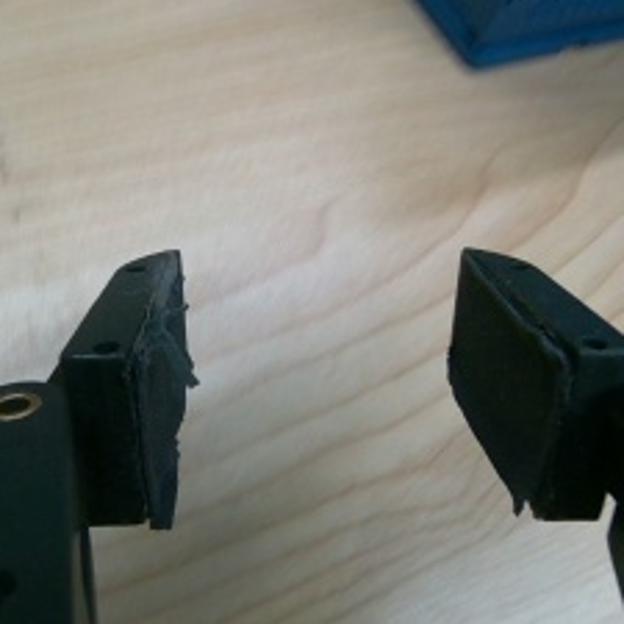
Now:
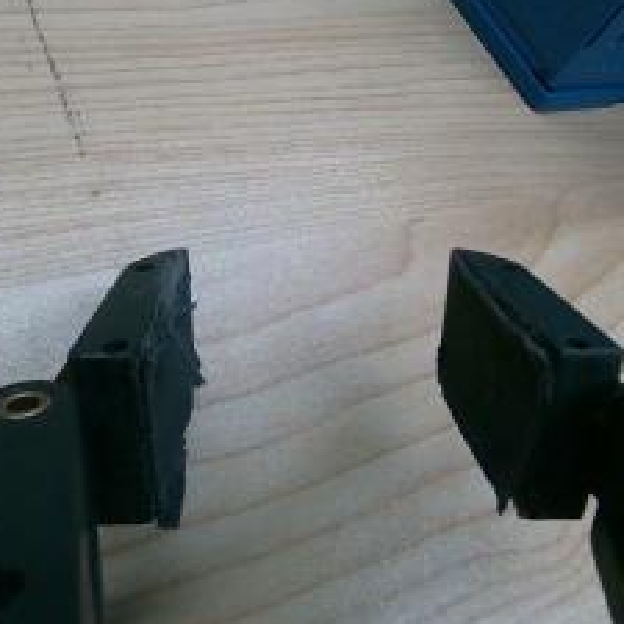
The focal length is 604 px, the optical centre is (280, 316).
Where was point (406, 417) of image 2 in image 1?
[313, 390]
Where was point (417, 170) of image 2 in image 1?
[337, 149]
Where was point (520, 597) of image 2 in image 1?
[419, 549]
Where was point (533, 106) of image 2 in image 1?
[472, 64]
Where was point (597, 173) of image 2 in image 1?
[535, 128]
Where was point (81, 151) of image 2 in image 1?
[5, 172]
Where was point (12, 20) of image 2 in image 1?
out of view
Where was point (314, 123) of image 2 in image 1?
[232, 116]
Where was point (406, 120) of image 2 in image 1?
[328, 100]
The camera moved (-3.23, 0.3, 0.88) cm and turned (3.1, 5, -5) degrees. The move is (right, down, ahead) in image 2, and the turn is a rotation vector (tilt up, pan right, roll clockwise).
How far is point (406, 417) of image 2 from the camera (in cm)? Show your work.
In image 1: (313, 390)
Lens distortion: small
Corrected for the turn = (313, 390) rotated by (-3.1, -5, 5) degrees = (252, 424)
Parallax in x = 252 - 406 = -154 px
Pixels from centre = 252 - 280 = -28 px
Depth = (focal length * move right - pixels from centre * move ahead) / parallax = (604 * (-3.23) - (-28) * 0.88) / (-154) = (-1950.92 - (-24.64)) / (-154) = -1926.28 / (-154) = 12.5 cm
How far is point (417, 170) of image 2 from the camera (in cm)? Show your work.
In image 1: (337, 149)
Lens distortion: small
Corrected for the turn = (337, 149) rotated by (-3.1, -5, 5) degrees = (296, 188)
Parallax in x = 296 - 417 = -121 px
Pixels from centre = 296 - 280 = 16 px
Depth = (focal length * move right - pixels from centre * move ahead) / parallax = (604 * (-3.23) - 16 * 0.88) / (-121) = (-1950.92 - 14.08) / (-121) = -1965 / (-121) = 16.2 cm
